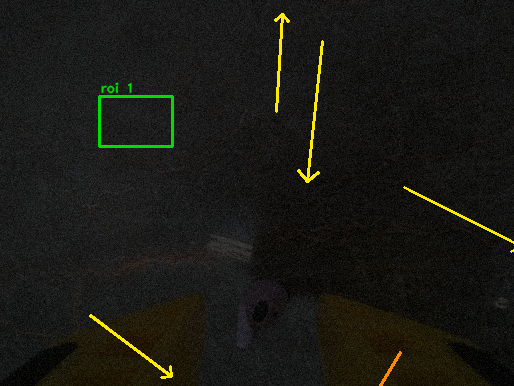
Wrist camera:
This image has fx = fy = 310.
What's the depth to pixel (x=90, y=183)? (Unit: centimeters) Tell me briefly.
About 12.6 cm from the camera.
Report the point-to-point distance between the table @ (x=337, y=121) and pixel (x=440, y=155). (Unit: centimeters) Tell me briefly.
Roughly 2.6 cm in a straight line.
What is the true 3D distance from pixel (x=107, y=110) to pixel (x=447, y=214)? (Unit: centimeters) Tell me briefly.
Estimated: 11.4 cm.
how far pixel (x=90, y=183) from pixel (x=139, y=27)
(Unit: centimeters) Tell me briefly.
6.4 cm
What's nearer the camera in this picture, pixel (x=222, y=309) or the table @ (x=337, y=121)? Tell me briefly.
the table @ (x=337, y=121)
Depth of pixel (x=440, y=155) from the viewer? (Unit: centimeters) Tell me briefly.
7.5 cm.
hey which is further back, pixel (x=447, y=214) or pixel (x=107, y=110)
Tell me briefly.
Pixel (x=107, y=110).
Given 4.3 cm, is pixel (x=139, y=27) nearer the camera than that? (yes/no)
No
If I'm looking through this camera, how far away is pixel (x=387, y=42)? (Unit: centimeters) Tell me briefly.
7.4 cm, roughly.
